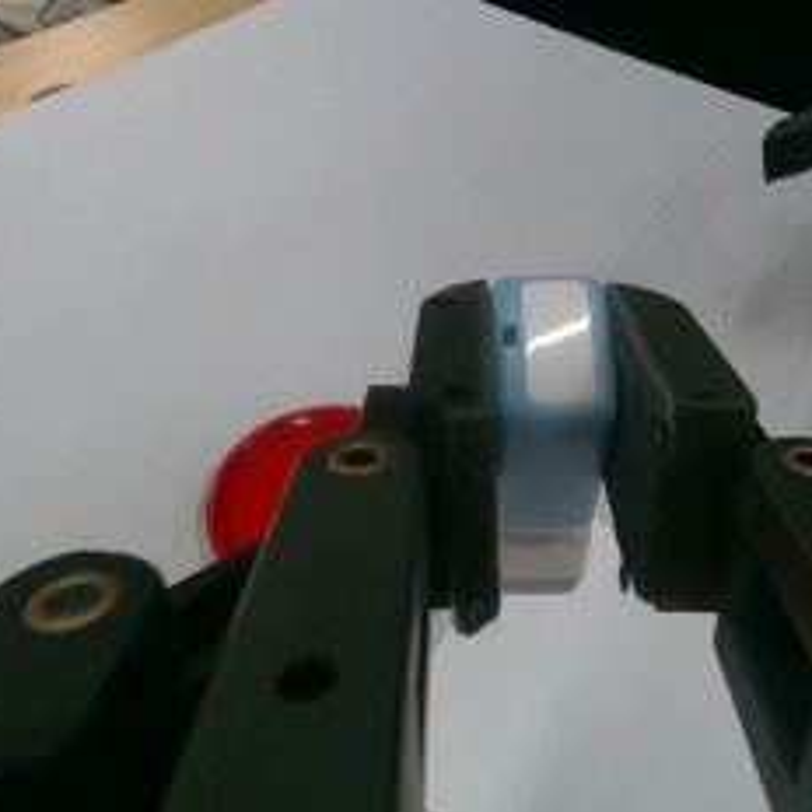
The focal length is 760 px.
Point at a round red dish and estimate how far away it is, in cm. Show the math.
Pixel: (243, 498)
Opposite edges: (208, 538), (320, 408)
Apparent size = sqrt((320 - 208)**2 + (538 - 408)**2) = 172 px
Real size ~ 5.6 cm
Distance = focal length * real size / apparent size = 760 * 5.6 / 172 = 24.7 cm
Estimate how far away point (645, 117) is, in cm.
44.8
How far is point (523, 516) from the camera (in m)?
0.113
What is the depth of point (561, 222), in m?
0.368
